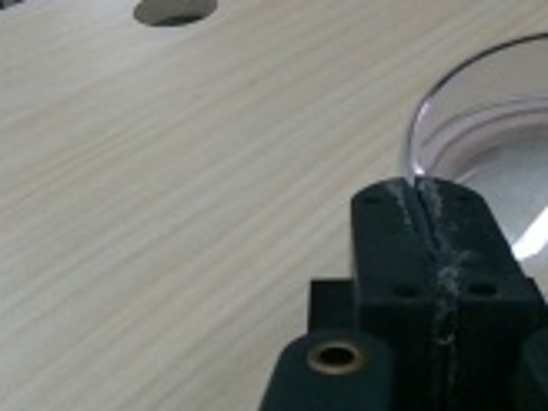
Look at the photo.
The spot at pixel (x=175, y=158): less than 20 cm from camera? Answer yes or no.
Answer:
no
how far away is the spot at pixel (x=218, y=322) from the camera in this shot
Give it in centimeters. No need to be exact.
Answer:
25 cm
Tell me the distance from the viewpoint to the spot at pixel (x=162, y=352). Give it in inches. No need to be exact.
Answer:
9 in
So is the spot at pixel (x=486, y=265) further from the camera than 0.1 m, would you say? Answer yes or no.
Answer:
no
